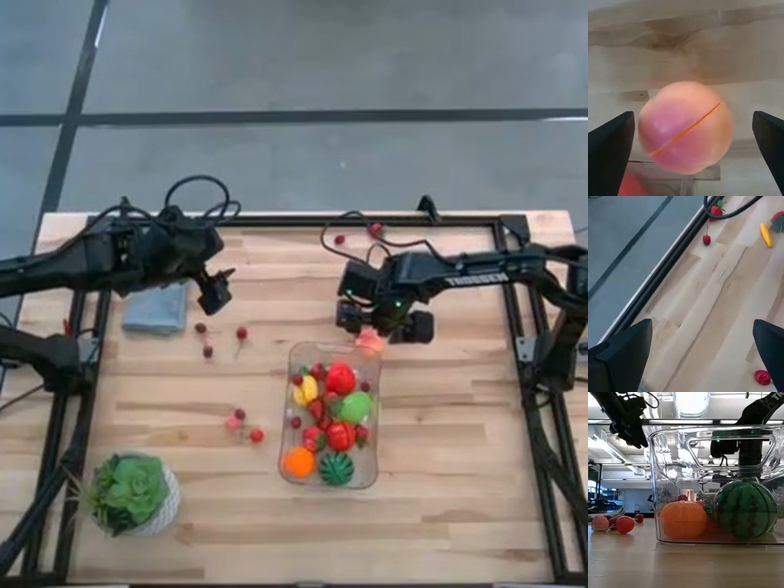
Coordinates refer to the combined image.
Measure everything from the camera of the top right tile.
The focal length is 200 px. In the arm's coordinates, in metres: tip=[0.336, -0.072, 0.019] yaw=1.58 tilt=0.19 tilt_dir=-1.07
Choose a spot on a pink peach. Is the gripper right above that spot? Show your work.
Pink peach: pixel (685, 135)
Going straight down, the gripper lands at: (699, 120)
Gap right in the picture ≈ -0.006 m
Gap up in the picture ≈ 0.003 m
Picture right, in the arm's axes = (cos(yaw), sin(yaw)) = (cos(1.58), sin(1.58)) = (-0.009, 1.000)
Picture up, in the arm's axes = (-sin(yaw), cos(yaw)) = (-1.000, -0.009)
Move = gap right × picture right + gap up × picture up = -0.006 × (-0.009, 1.000) + 0.003 × (-1.000, -0.009) = (-0.003, -0.006) m
Goal = tip + move = (0.336, -0.072) + (-0.003, -0.006) = (0.333, -0.078) m
Length of the move = √((-0.003)² + (-0.006)²) = 0.007 m
Lined up (within 0.02 m)? 0.007 < 0.02, so yes
